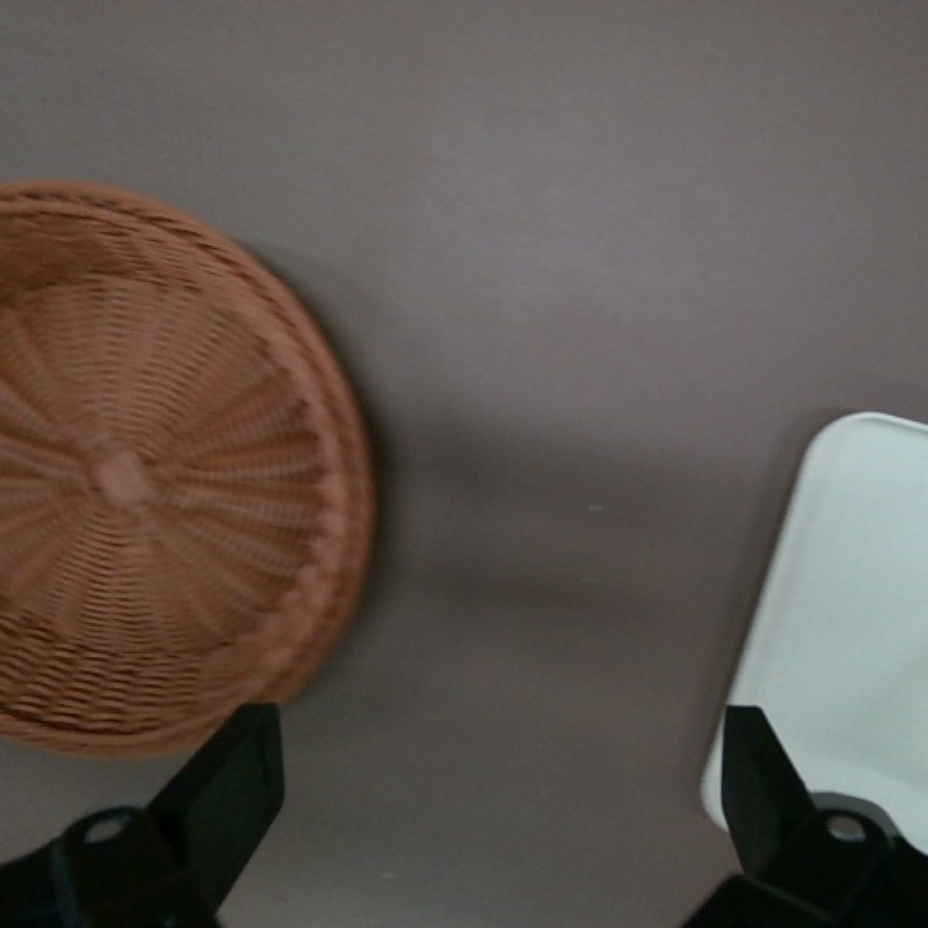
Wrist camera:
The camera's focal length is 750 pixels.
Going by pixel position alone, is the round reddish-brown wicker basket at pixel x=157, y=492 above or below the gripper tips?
Above.

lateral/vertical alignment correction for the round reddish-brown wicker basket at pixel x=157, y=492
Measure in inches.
Left: 8.3 in, then up: 0.0 in.

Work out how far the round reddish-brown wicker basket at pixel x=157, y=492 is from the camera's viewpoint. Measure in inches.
~16.3 in.

